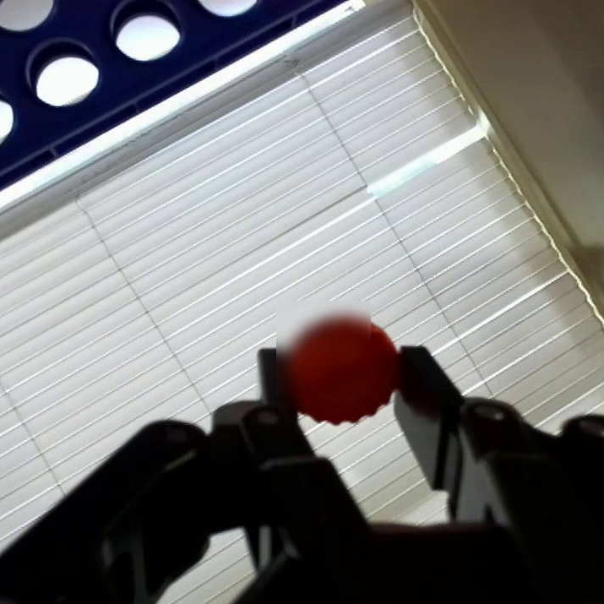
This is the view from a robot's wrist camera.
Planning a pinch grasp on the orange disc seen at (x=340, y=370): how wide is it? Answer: Around 0.028 meters, I'd say.
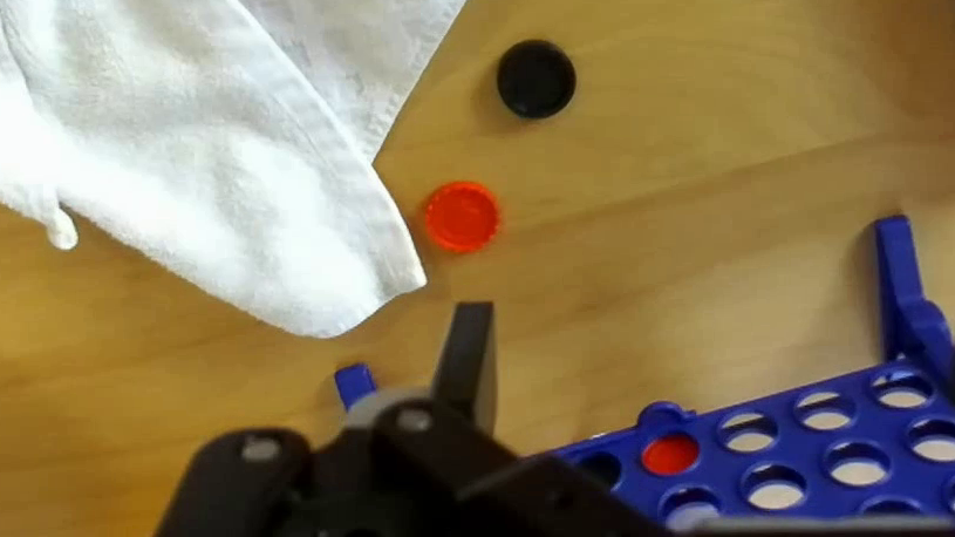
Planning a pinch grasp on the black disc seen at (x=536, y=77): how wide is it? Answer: Around 0.032 meters, I'd say.
